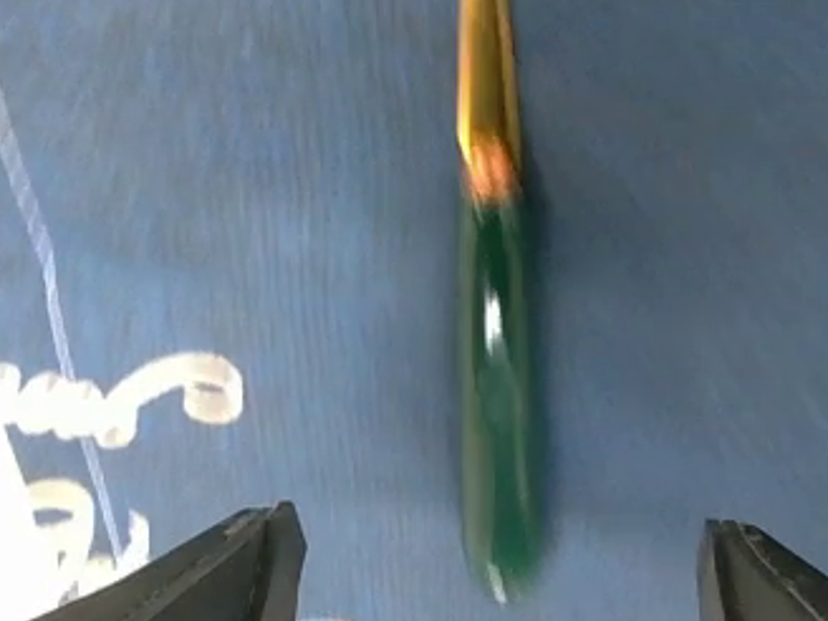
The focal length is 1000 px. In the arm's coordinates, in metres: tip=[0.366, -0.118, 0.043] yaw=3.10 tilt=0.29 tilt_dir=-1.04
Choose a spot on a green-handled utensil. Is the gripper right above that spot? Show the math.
Green-handled utensil: pixel (501, 501)
Spot straight below the gripper: (523, 434)
Error right in the picture ≈ -0.003 m
Error up in the picture ≈ -0.015 m
Picture right, in the arm's axes = (cos(yaw), sin(yaw)) = (cos(3.10), sin(3.10)) = (-0.999, 0.042)
Picture up, in the arm's axes = (-sin(yaw), cos(yaw)) = (-0.042, -0.999)
Move = error right · picture right + error up · picture up = -0.003 · (-0.999, 0.042) + (-0.015) · (-0.042, -0.999) = (0.004, 0.015) m
Goal = tip + move = (0.366, -0.118) + (0.004, 0.015) = (0.370, -0.103) m
Distance to move = √(0.004² + 0.015²) = 0.016 m
Lined up (within 0.02 m)? 0.016 < 0.02, so yes
